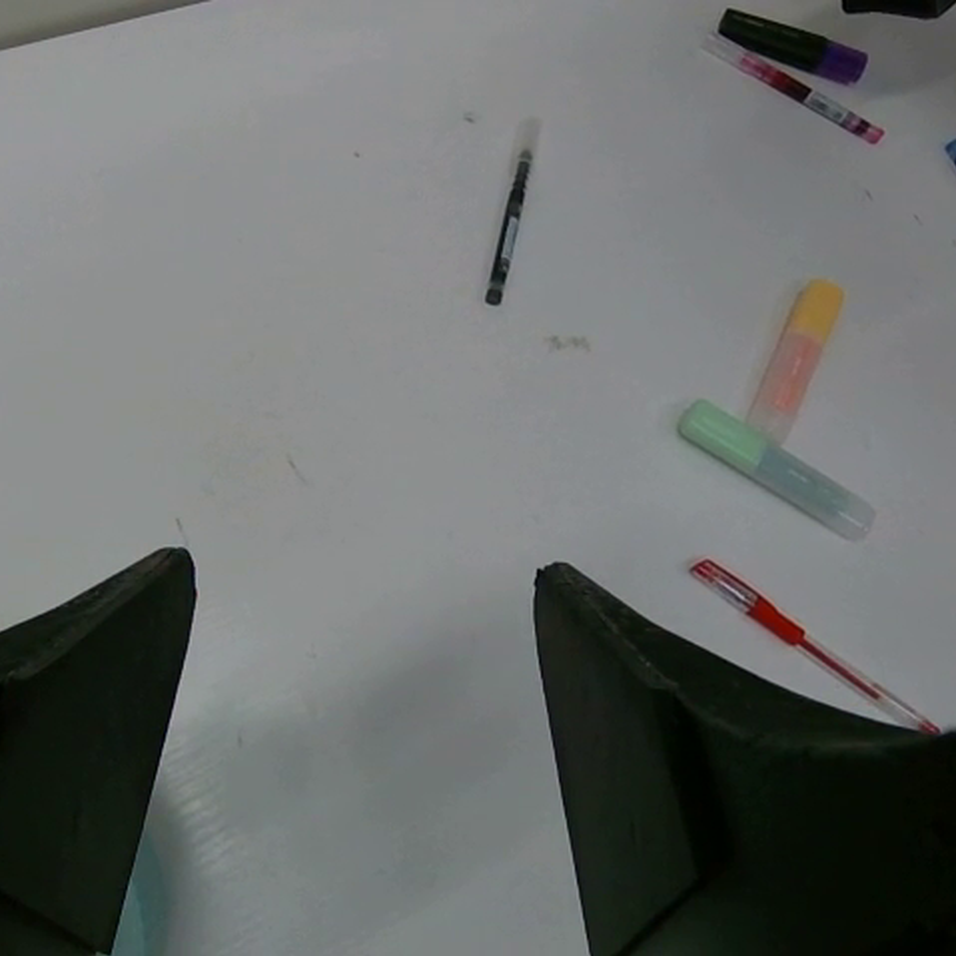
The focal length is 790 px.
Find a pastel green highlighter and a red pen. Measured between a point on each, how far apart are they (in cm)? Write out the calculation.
Pastel green highlighter: pixel (707, 428), depth ≈ 42.9 cm
Red pen: pixel (707, 573), depth ≈ 41.1 cm
Offset in the image plane ≈ 7.8 cm
Depth offset = 42.9 - 41.1 = 1.8 cm
Straight-line distance = sqrt(offset in the image plane^2 + depth offset^2) = sqrt(7.8^2 + 1.8^2) = 8.0 cm
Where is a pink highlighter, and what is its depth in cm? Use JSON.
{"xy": [815, 314], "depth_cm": 46.7}
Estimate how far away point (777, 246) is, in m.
0.500
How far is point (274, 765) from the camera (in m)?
0.353
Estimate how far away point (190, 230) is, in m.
0.441
